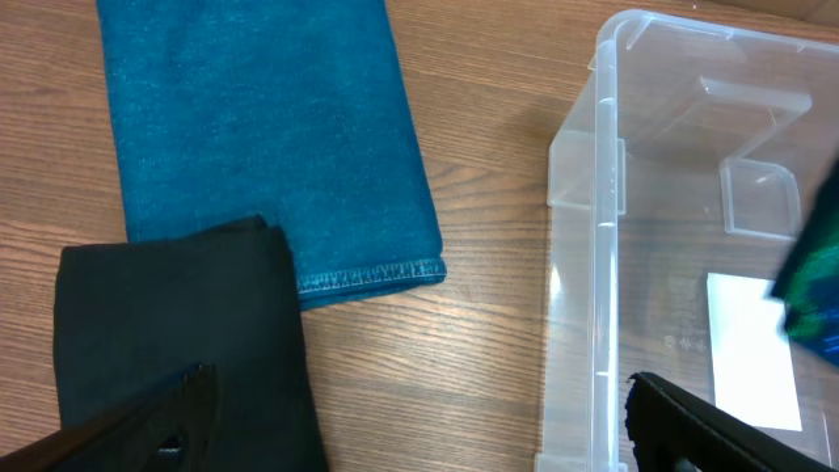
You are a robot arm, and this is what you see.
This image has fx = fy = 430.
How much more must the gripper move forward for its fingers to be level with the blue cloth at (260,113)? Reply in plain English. The approach depth from the fingertips to the blue cloth at (260,113) is about 10.3 inches.
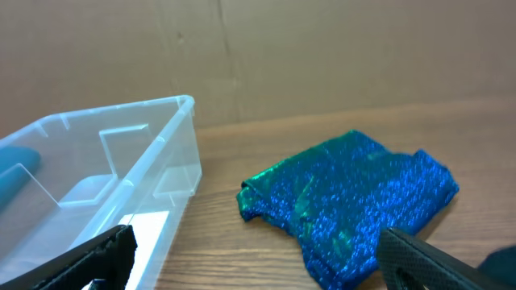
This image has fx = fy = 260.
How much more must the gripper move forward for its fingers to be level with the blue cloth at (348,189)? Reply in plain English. The approach depth from the fingertips to the blue cloth at (348,189) is about 7.5 inches.
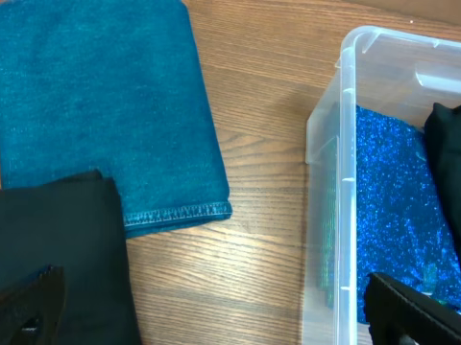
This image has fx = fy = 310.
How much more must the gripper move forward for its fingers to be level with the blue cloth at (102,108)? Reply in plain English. The approach depth from the fingertips to the blue cloth at (102,108) is about 9.9 inches.
